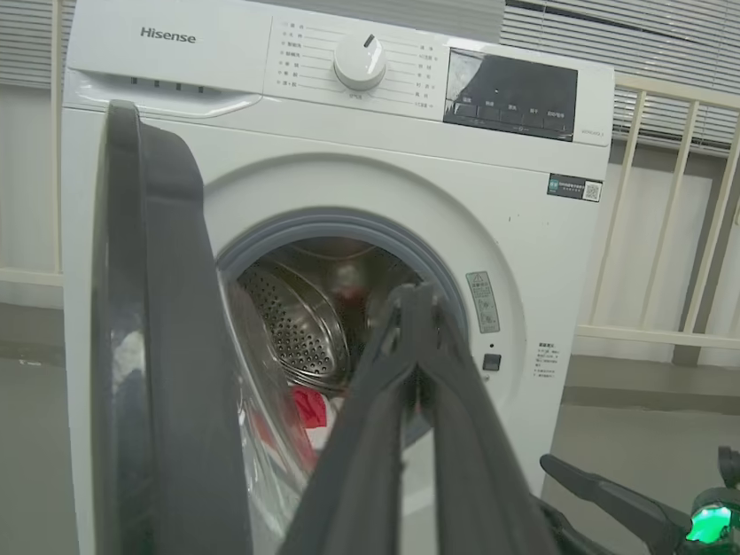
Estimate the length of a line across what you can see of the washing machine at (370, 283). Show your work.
Real size ~ 58.4 cm
Edge pixels: (63, 266), (582, 296)
Apparent size = sqrt((582 - 63)**2 + (296 - 266)**2) = 520 px
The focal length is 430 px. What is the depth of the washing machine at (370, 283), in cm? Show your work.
Depth = focal length * real size / apparent size = 430 * 58.4 / 520 = 48.3 cm
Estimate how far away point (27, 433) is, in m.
0.974
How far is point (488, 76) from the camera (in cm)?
47.3
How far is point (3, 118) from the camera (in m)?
1.198
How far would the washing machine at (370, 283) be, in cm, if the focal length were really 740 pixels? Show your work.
Depth = focal length * real size / apparent size = 740 * 58.4 / 520 = 83.1 cm
